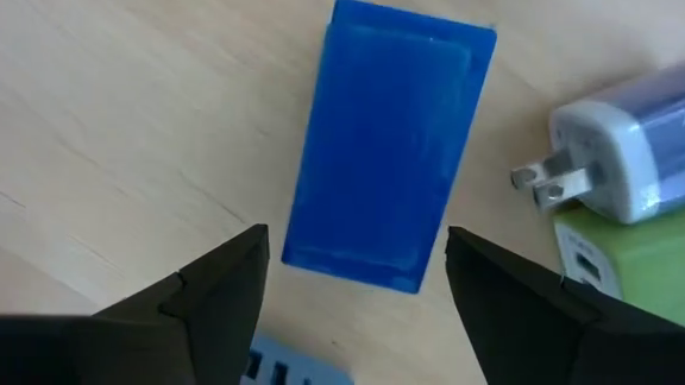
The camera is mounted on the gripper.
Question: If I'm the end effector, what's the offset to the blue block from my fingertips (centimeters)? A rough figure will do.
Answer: right by 1 centimetre, then up by 3 centimetres, then back by 1 centimetre

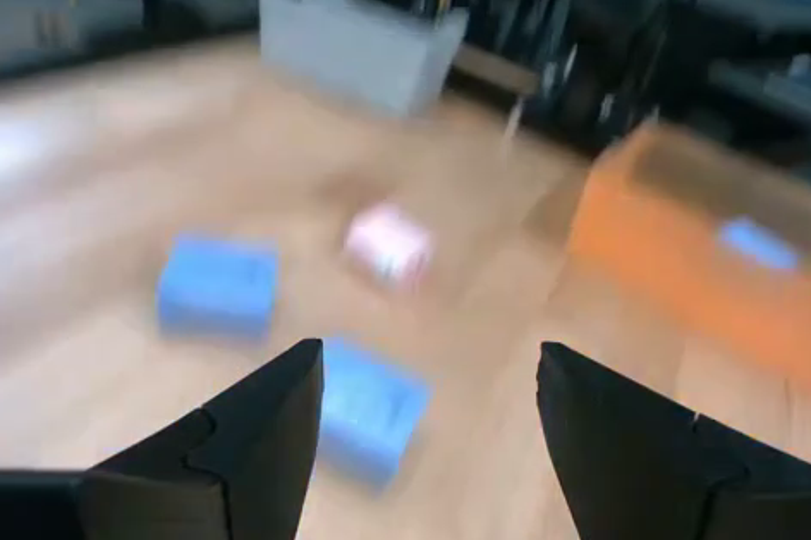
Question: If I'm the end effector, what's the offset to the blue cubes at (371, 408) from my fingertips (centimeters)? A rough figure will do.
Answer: left by 1 centimetre, then down by 9 centimetres, then forward by 11 centimetres

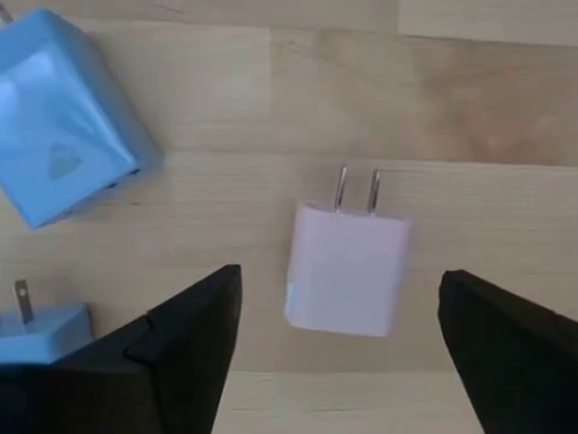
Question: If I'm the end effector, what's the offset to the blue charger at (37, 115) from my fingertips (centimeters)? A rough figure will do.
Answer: left by 10 centimetres, then up by 4 centimetres, then forward by 3 centimetres

